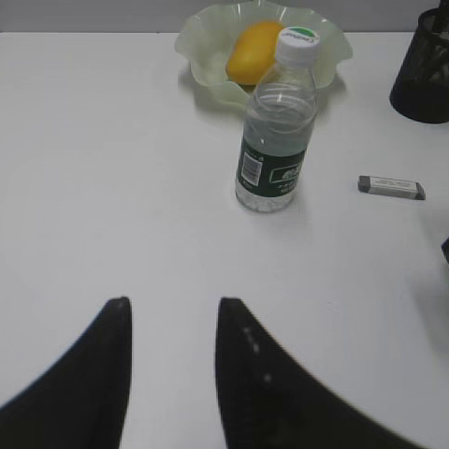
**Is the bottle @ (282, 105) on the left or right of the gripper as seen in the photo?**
right

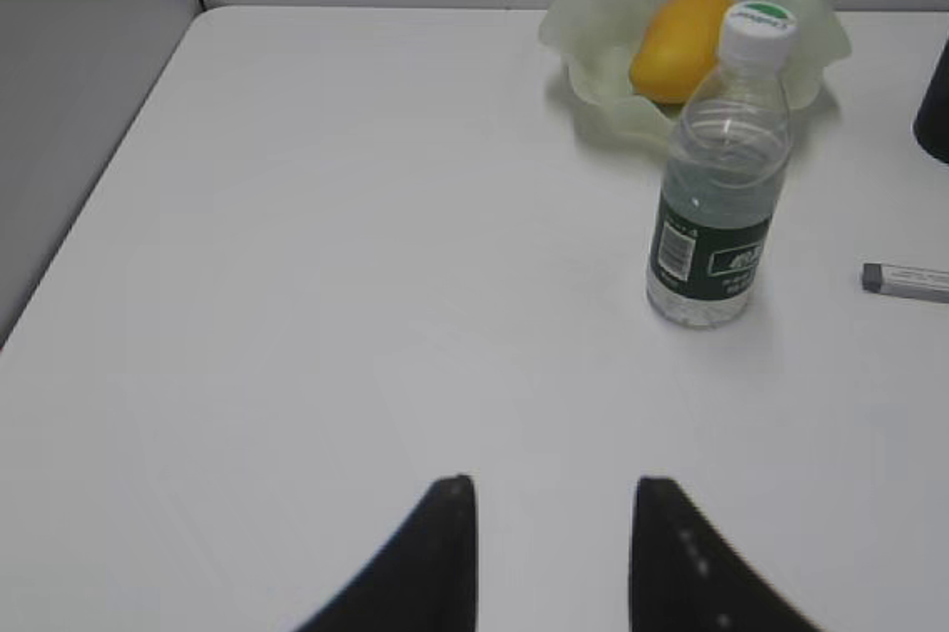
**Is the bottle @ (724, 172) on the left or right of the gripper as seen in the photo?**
right

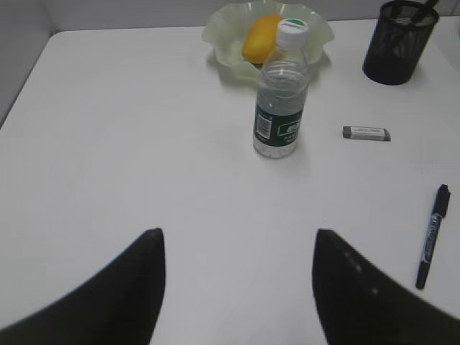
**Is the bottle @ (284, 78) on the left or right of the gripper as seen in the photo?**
right

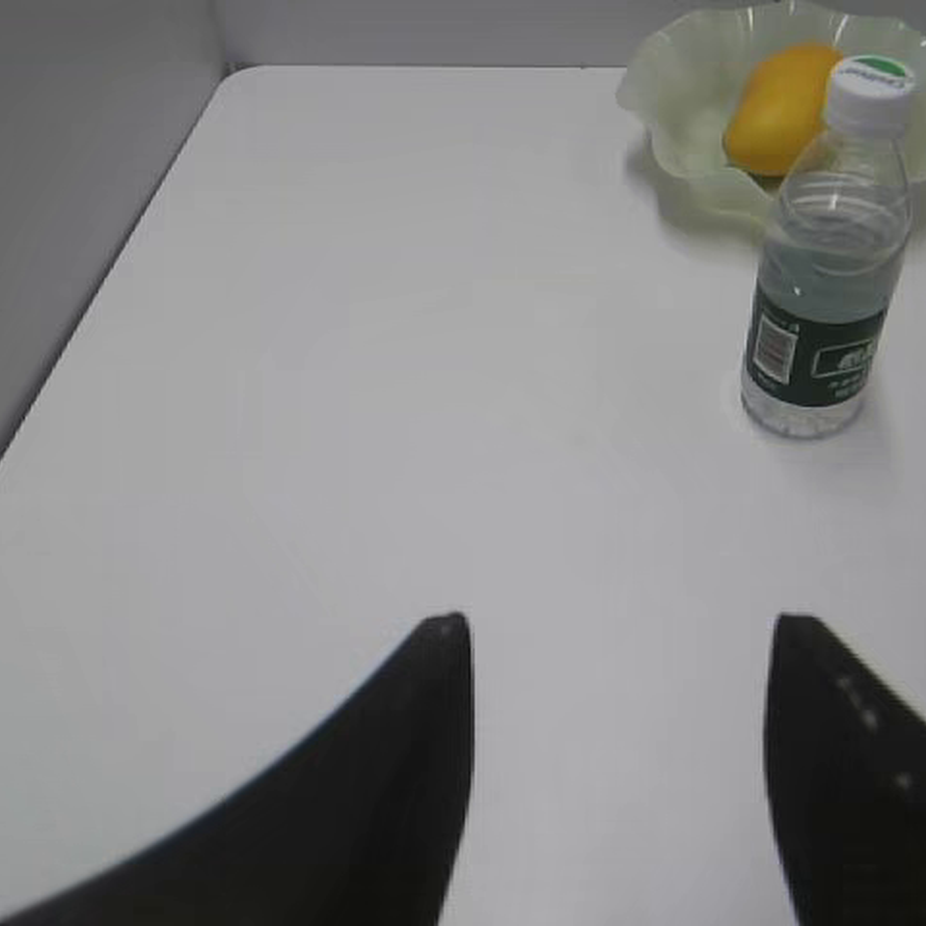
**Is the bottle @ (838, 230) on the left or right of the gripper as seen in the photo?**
right

